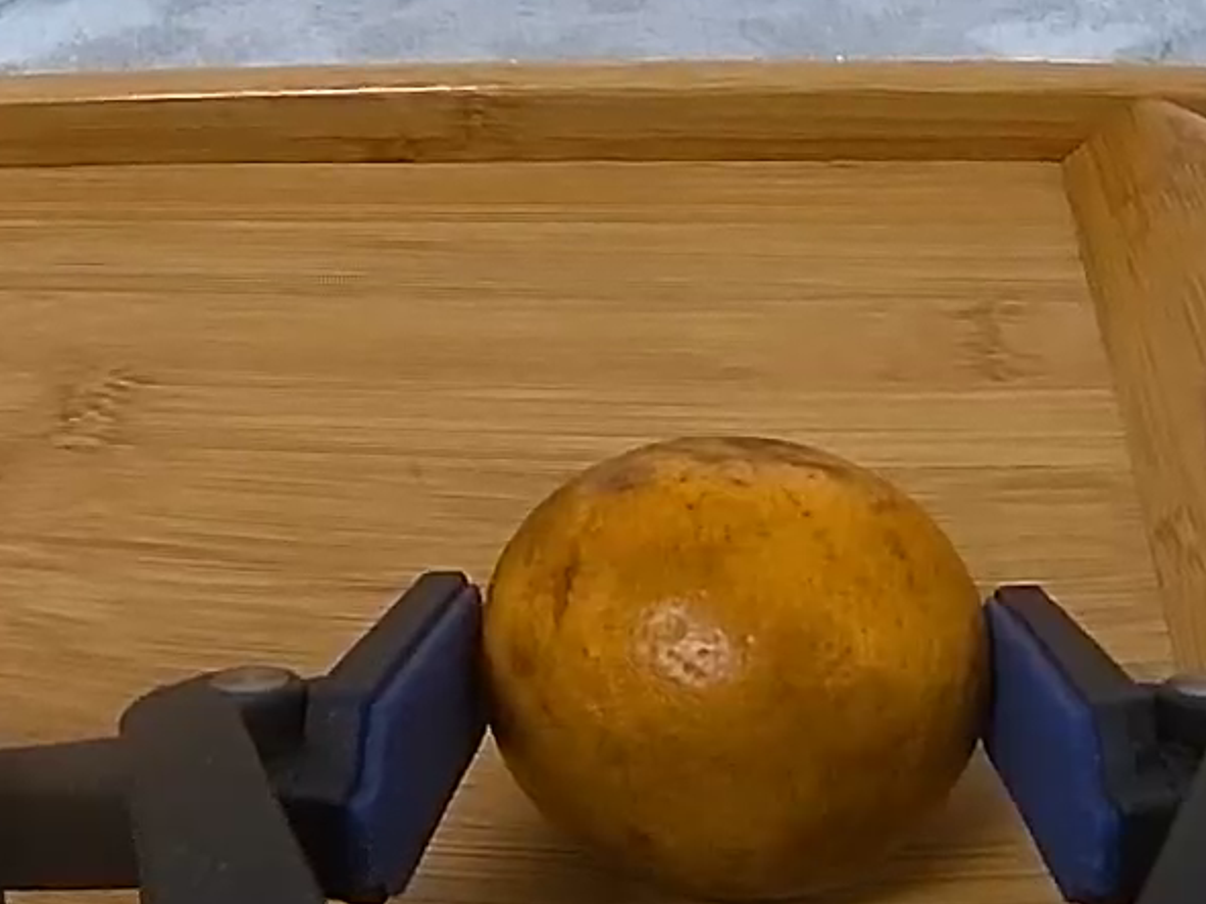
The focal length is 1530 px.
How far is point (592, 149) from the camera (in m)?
0.29
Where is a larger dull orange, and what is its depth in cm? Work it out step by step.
Position in the image: (729, 631)
Edges: (486, 669), (984, 669)
Apparent size = 984 − 486 = 498 px
Real size ≈ 4.4 cm
Depth = focal length × real size ÷ apparent size = 1530 × 4.4 ÷ 498 = 13.5 cm
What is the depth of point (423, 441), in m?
0.23
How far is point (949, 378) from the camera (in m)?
0.24
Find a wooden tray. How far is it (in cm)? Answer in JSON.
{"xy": [25, 400], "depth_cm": 23.7}
